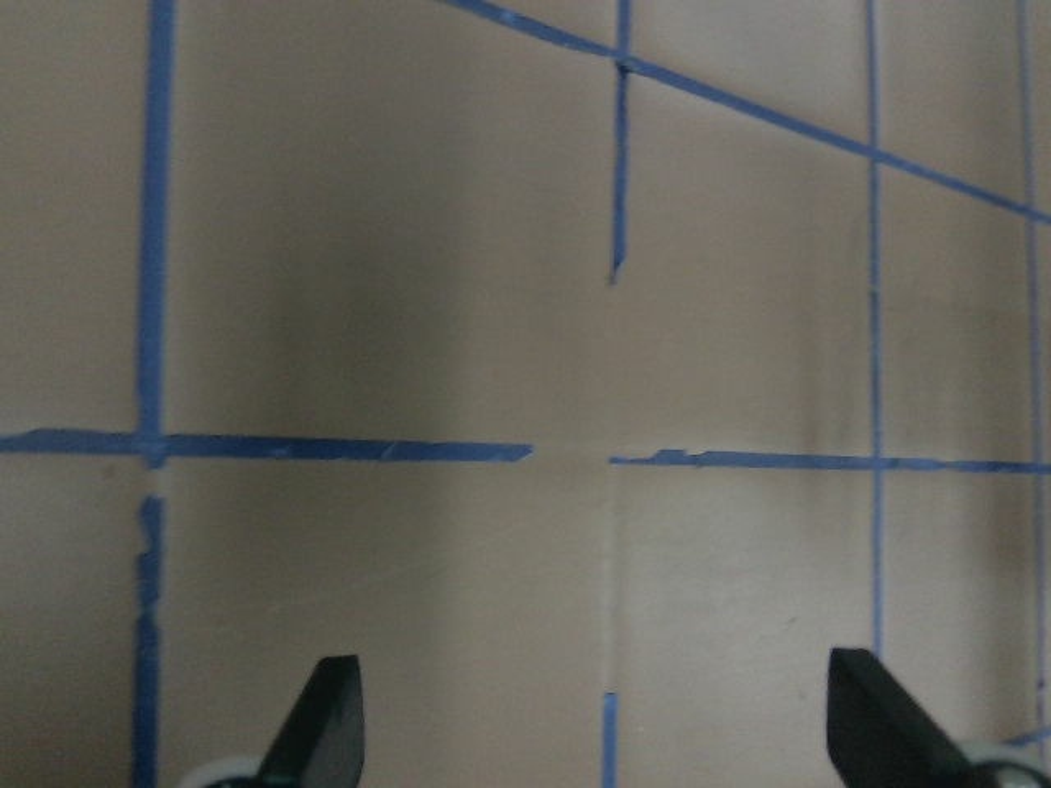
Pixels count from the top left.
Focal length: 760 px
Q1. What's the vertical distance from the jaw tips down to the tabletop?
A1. Approx. 22.4 centimeters.

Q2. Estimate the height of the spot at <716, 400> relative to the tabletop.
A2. Approx. 0.0 centimeters.

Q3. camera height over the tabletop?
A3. Approx. 35.5 centimeters.

